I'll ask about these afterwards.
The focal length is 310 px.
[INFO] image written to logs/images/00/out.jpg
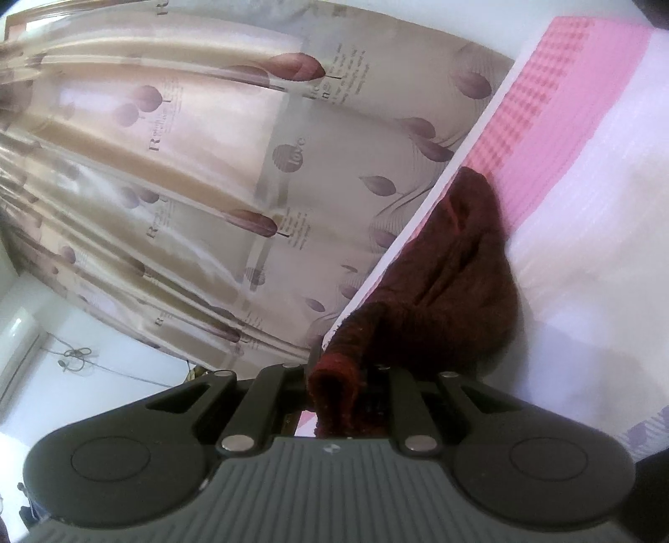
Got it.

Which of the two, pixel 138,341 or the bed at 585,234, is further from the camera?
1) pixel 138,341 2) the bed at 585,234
1
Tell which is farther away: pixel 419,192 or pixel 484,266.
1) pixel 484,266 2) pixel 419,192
2
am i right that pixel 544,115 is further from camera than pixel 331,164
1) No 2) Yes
1
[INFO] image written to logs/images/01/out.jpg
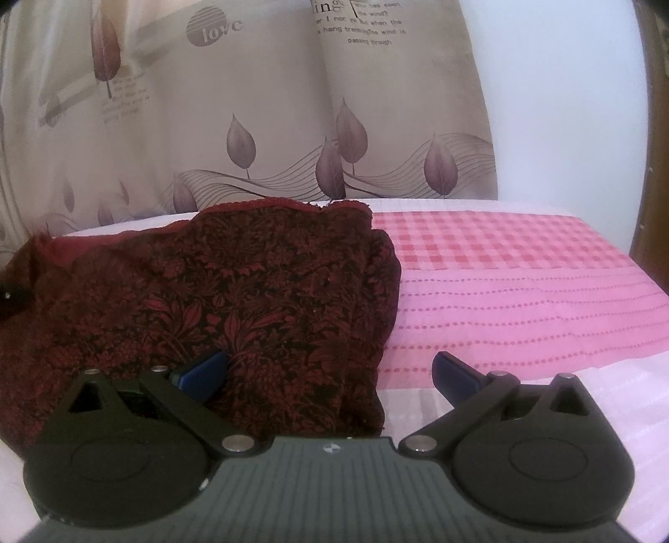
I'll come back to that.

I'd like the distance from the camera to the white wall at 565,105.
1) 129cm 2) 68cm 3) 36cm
3
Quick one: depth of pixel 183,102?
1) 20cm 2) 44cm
2
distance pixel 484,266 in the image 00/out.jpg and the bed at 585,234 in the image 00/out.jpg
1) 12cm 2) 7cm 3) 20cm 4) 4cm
1
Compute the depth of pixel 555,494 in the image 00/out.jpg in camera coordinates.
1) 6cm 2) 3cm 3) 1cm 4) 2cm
2
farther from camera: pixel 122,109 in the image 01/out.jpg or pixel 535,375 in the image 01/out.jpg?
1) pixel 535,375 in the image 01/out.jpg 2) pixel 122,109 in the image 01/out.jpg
2
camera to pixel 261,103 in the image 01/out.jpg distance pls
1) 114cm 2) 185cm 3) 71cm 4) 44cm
4
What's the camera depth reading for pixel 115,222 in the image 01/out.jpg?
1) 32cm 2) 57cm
2
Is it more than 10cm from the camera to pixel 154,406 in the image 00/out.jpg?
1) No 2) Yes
1
